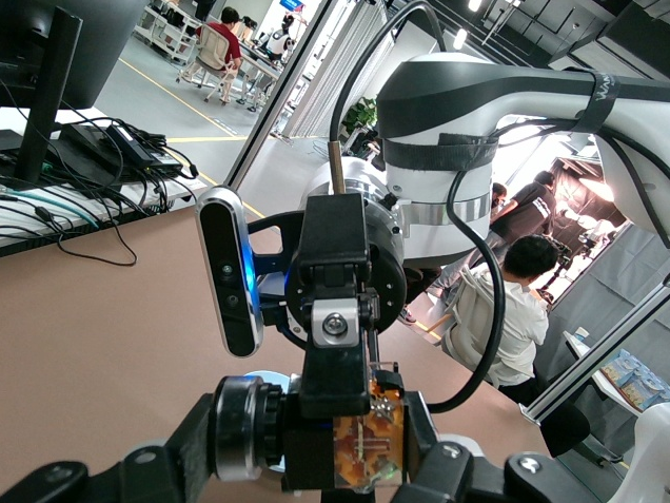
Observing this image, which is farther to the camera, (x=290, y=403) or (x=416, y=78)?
(x=416, y=78)

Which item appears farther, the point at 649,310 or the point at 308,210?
the point at 649,310

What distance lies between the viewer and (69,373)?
1.742ft

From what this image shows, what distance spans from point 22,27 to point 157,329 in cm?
58.4

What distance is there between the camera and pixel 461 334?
2046 mm

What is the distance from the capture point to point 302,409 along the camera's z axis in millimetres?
132

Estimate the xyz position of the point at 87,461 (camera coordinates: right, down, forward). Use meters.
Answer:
(-0.279, 0.237, 0.456)

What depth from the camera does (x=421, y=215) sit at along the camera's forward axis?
35.9 centimetres

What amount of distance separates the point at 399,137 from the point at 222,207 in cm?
17.9

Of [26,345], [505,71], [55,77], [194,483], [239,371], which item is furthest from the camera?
[55,77]

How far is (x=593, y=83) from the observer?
0.33 meters

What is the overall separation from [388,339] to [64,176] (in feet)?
2.93

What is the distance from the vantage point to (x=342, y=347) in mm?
148

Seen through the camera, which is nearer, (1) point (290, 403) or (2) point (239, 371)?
(1) point (290, 403)

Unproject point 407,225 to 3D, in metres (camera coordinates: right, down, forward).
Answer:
(0.065, -0.024, 0.366)

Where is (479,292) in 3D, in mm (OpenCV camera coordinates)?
(704, 200, 1975)

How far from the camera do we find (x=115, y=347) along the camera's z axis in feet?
1.99

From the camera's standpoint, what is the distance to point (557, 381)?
4.018ft

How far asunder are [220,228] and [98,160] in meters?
0.99

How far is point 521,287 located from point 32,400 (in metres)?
1.94

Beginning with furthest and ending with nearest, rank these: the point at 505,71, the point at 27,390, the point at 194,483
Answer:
the point at 27,390, the point at 505,71, the point at 194,483

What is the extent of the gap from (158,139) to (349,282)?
49.89 inches

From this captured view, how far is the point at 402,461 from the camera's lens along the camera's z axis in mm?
136
